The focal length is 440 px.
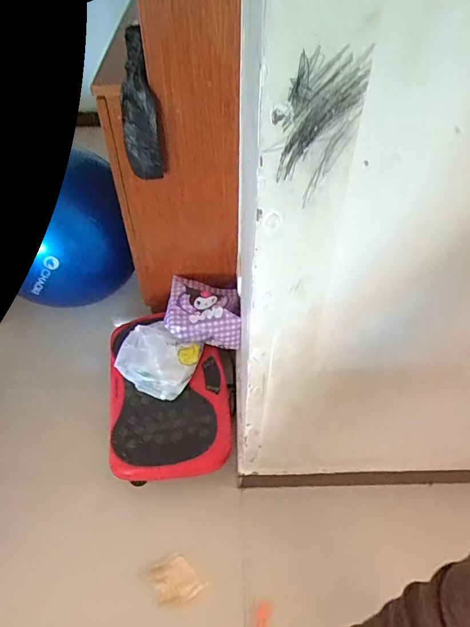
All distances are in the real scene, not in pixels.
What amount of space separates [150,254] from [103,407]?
2.117 feet

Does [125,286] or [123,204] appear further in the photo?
[125,286]

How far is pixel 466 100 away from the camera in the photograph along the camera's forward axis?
0.499m

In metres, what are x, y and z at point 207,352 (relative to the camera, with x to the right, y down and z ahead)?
(-0.085, 0.123, 1.384)

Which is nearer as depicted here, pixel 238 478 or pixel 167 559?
pixel 167 559

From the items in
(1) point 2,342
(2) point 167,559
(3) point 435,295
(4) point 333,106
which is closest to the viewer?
(4) point 333,106

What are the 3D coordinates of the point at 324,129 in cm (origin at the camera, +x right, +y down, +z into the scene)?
(9.6, -19.7, 47.2)

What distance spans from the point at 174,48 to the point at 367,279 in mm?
675

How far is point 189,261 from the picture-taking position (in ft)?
4.714

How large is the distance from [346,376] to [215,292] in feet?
2.175

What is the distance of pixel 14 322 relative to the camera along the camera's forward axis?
1.504 meters

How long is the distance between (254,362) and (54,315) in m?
1.022

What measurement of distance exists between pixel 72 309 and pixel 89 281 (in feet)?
0.406

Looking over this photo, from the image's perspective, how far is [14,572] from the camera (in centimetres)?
122.0

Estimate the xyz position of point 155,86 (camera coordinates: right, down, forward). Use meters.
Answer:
(-0.180, -0.515, 1.003)

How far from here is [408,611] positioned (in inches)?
10.57

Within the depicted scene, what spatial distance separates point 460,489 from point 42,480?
1.307 metres

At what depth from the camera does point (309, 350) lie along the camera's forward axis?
2.624 ft

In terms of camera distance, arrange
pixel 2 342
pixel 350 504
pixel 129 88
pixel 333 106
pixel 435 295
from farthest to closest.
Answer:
pixel 2 342 > pixel 350 504 > pixel 129 88 > pixel 435 295 > pixel 333 106

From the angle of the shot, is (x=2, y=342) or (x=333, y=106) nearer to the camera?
(x=333, y=106)

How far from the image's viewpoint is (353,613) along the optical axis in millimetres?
1055

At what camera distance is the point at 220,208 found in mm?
1336

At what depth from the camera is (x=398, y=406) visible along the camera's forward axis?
0.967 metres
